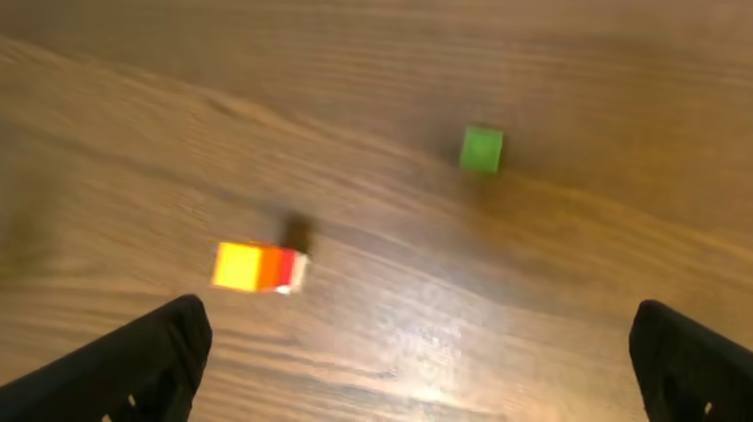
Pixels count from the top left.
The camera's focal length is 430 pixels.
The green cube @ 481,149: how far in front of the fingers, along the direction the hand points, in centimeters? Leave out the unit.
23.1

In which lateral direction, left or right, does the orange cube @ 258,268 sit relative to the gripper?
left

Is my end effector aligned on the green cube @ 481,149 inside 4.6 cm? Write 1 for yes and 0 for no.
0

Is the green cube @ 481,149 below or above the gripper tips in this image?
above

